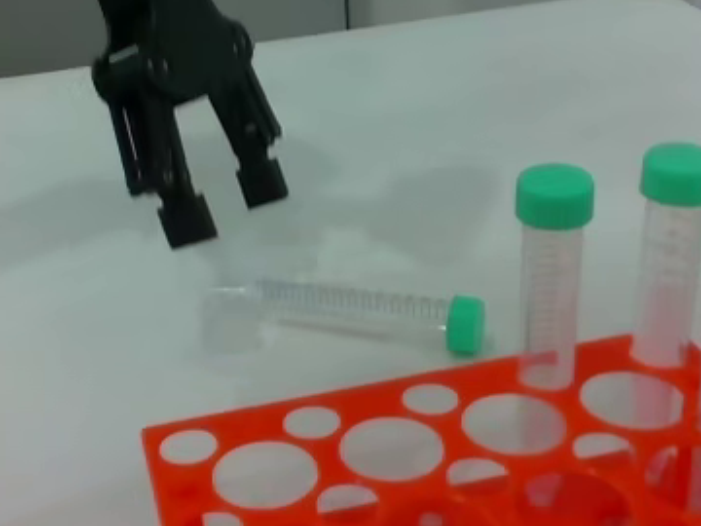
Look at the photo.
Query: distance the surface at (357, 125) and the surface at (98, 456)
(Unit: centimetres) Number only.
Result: 31.8
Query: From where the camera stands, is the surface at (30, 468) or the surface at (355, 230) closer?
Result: surface at (30, 468)
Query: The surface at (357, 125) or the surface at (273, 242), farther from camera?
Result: surface at (357, 125)
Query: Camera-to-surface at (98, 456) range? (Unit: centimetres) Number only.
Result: 44.6
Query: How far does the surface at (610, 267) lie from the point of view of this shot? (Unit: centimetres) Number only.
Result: 56.0
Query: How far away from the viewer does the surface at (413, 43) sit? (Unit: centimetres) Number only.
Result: 82.6
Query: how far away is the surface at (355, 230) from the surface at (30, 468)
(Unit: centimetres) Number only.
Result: 21.7
